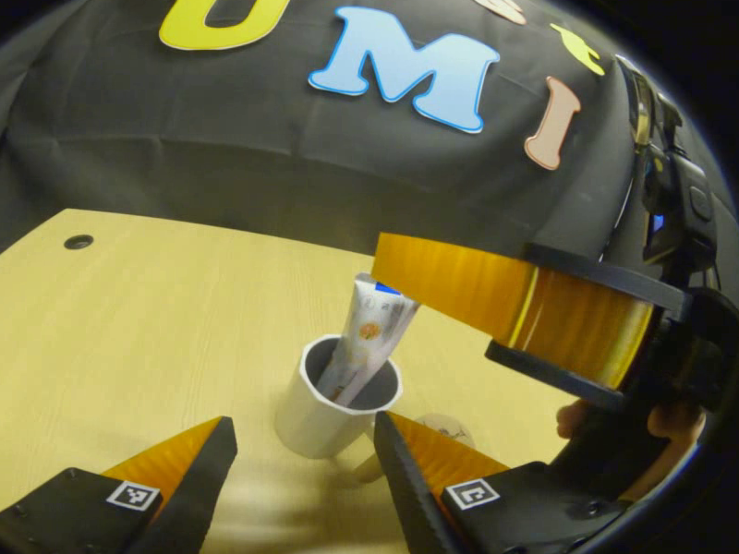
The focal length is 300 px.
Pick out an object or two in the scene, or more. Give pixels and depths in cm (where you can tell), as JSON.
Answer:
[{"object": "white cup", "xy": [334, 399]}, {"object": "toothpaste", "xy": [368, 335], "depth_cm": 21.4}, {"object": "pale wooden table", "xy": [113, 325], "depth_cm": 25.5}, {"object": "small round coaster", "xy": [442, 426]}]

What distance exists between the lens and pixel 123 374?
21.1cm

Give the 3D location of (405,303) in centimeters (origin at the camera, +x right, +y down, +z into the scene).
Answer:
(2.5, 2.0, 20.5)

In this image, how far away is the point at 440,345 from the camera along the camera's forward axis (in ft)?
1.638

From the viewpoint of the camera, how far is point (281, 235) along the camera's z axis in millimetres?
658

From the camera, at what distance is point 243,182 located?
580mm

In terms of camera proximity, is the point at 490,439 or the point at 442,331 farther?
the point at 442,331

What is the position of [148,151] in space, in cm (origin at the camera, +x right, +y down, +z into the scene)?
(-48.0, -34.5, 47.7)

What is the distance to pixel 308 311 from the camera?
446mm

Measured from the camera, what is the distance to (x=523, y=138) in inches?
24.24

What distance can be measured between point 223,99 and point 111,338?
0.581m

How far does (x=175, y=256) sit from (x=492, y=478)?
0.541 metres

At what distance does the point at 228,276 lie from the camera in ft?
1.453

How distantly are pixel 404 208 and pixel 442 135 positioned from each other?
0.753ft

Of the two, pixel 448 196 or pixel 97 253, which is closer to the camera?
pixel 97 253

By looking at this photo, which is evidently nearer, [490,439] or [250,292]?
[490,439]

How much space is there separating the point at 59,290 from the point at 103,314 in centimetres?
11.1

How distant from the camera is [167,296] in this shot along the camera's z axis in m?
0.342
